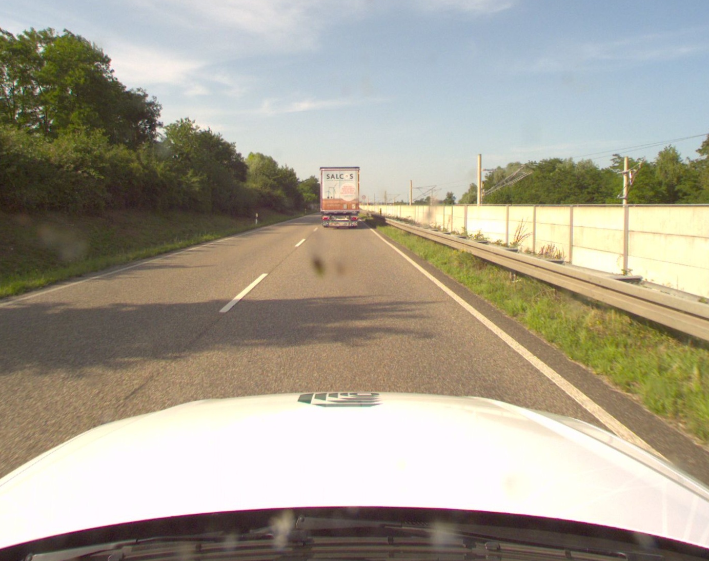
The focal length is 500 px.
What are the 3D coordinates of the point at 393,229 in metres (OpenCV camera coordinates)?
(2.11, -2.92, 28.15)

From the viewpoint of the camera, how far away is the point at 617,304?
18.2 ft

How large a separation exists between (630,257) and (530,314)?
56.1 ft

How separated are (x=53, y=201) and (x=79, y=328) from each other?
1603cm

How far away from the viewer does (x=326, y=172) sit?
31.2 m

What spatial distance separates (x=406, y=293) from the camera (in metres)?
9.03

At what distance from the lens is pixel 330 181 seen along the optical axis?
3131 cm

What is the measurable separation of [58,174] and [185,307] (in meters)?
16.3

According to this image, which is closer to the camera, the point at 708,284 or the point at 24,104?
the point at 708,284

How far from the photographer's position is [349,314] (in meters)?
7.24

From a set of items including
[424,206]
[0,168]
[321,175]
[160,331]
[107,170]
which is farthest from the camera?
[424,206]

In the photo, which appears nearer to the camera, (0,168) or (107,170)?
(0,168)

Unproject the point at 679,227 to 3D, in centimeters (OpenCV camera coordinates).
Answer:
(1145, -195, 1813)

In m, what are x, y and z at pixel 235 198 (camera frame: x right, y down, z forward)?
(-11.33, -7.61, 45.65)

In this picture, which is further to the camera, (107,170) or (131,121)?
(131,121)

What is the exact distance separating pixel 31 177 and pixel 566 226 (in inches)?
997

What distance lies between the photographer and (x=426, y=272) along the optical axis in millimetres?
11636

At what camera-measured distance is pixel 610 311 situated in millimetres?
6310

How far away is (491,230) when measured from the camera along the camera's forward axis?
37947 millimetres

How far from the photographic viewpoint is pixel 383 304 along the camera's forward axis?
314 inches

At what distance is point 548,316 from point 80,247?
50.4 ft

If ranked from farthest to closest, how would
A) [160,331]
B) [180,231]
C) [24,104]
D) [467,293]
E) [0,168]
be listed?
1. [24,104]
2. [180,231]
3. [0,168]
4. [467,293]
5. [160,331]

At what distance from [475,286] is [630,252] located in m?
15.4
